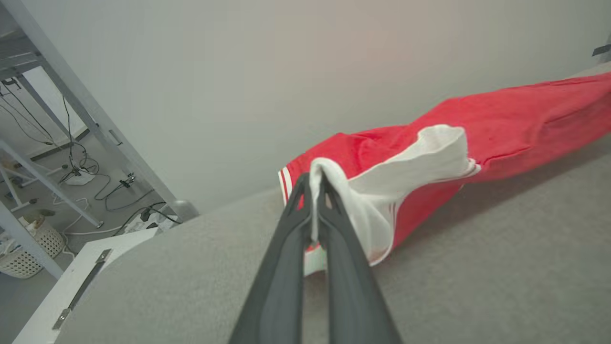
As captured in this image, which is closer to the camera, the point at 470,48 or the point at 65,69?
the point at 65,69

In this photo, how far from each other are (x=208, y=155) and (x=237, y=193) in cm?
13.0

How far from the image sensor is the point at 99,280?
0.995 feet

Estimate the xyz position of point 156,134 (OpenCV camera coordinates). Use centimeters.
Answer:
(-30.4, -6.2, 47.4)

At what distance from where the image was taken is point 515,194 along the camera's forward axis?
21.3 centimetres

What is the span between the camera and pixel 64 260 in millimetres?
899

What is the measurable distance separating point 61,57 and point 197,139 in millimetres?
255

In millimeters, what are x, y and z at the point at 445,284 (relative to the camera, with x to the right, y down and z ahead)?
(107, 91, 172)

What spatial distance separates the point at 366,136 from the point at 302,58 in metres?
0.207

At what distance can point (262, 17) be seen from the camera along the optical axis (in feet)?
1.278

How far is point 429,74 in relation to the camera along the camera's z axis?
49.5cm

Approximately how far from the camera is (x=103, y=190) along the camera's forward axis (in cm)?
131.7

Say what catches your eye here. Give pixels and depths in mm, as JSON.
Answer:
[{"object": "plain grey wall", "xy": [238, 71], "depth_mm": 431}, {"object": "white basket", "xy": [48, 238], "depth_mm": 916}]

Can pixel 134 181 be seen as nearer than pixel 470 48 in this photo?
No

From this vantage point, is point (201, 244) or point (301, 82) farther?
point (301, 82)

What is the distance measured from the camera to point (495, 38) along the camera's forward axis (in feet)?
1.558

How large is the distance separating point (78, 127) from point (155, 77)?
256.3 cm

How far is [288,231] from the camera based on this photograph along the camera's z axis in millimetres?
76
